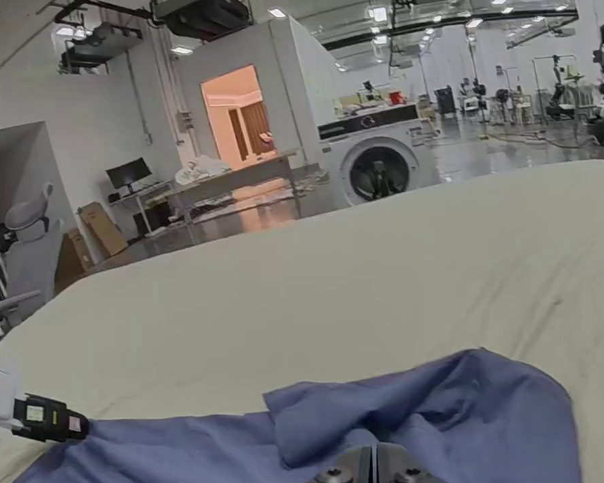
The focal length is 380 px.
Between the surface at column 408, row 145 and the surface at column 220, row 169, the lens is nearest to the surface at column 408, row 145.
The distance separating the surface at column 297, row 279 and the surface at column 120, row 439 is roughly 41cm.
From the viewpoint of this photo, the surface at column 287, row 478 is 28cm away.
The real-world distance between the surface at column 220, row 169 and the surface at column 287, row 478 is approximately 236cm.
Of the surface at column 345, row 193 and the surface at column 197, row 1, the lower depth value goes to the surface at column 345, row 193.
